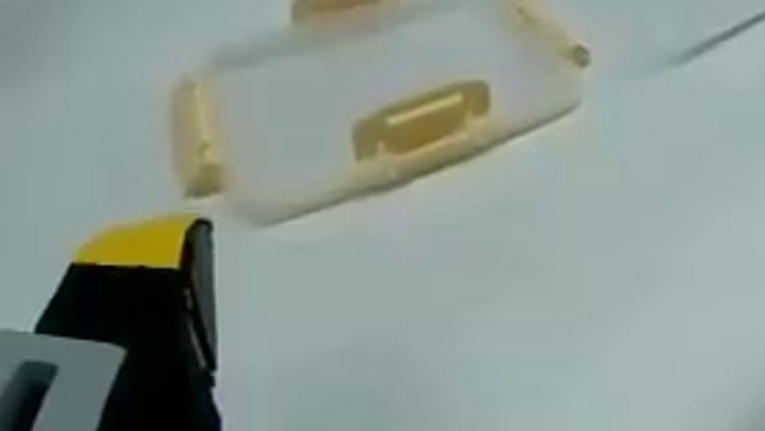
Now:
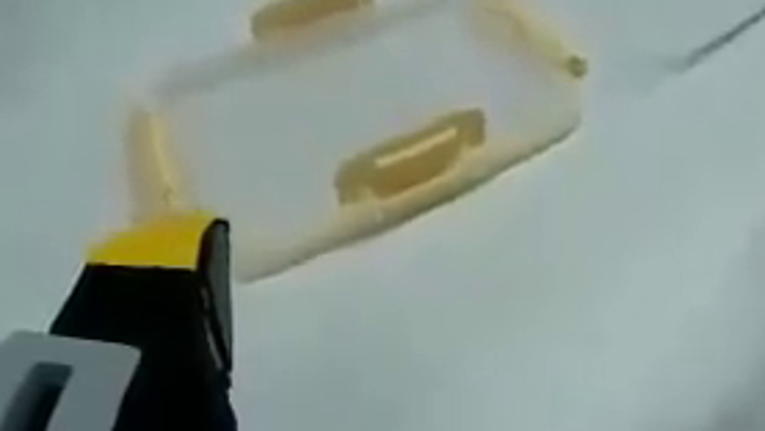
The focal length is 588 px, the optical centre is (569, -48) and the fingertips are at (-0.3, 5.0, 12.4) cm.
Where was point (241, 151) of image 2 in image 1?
[276, 116]
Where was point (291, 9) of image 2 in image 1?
out of view
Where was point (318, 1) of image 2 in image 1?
out of view
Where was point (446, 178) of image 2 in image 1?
[453, 141]
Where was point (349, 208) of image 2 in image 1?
[364, 164]
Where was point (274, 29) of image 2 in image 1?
[311, 13]
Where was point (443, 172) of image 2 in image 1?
[450, 135]
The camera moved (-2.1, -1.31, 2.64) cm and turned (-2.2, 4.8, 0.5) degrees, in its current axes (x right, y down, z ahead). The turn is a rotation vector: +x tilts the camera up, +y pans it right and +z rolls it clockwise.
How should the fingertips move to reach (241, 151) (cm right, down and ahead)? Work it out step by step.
In image 1: (276, 116)
Lens distortion: too large to triangulate
Depth: about 20.2 cm
Right of the camera: about -13.4 cm
Down from the camera: about 8.1 cm
From the fingertips = (right, down, depth) - fingertips = (-13.4, 8.1, 20.2) - (-0.3, 5.0, 12.4) = (-13.1, 3.1, 7.8) cm
Between the fingers? no
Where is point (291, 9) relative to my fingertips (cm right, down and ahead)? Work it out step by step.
In image 1: out of view, so can't triangulate
Depth: about 24.1 cm
Right of the camera: about -12.4 cm
Down from the camera: about 2.6 cm
From the fingertips = (right, down, depth) - fingertips = (-12.4, 2.6, 24.1) - (-0.3, 5.0, 12.4) = (-12.1, -2.4, 11.7) cm
Between the fingers? no
